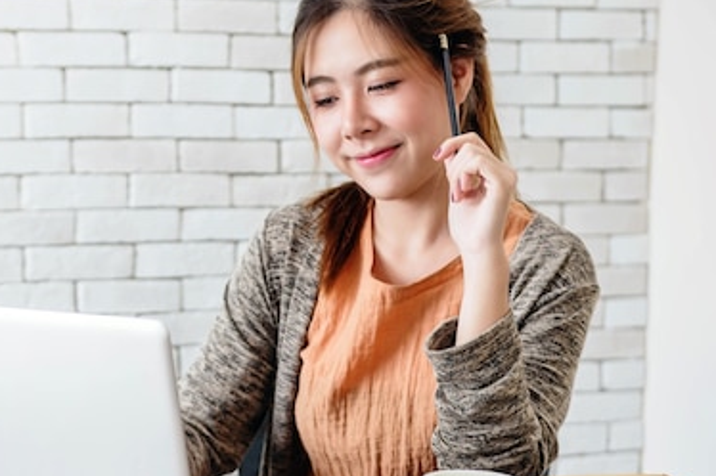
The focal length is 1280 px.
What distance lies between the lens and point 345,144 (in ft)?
6.29

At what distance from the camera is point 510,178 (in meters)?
1.67

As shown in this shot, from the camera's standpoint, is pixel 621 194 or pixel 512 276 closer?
pixel 512 276

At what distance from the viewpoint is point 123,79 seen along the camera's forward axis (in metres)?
2.66

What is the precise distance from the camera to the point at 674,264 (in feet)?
9.67

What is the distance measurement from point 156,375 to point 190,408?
80 cm

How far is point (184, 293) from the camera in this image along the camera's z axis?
8.92 ft

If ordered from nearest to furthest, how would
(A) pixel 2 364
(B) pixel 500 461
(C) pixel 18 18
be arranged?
(A) pixel 2 364 → (B) pixel 500 461 → (C) pixel 18 18

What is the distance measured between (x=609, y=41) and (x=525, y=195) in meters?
0.40

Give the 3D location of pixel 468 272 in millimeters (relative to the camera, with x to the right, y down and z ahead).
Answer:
(139, 44, 1639)

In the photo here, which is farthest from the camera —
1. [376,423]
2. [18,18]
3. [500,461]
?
[18,18]

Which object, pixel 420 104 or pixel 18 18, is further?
pixel 18 18

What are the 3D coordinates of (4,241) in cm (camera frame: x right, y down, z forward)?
(-73, 1, 260)

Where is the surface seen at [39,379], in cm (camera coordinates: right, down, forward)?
(-31, 14, 123)

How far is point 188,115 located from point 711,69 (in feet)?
3.80

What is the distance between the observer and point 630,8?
2.94m

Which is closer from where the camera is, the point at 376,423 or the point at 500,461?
the point at 500,461

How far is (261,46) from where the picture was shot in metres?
2.74

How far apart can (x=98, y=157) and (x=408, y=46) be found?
972 mm

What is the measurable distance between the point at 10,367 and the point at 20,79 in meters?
1.47

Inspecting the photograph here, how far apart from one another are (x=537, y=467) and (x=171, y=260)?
4.18ft

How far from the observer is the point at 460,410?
1.54 metres

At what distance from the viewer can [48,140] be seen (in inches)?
103
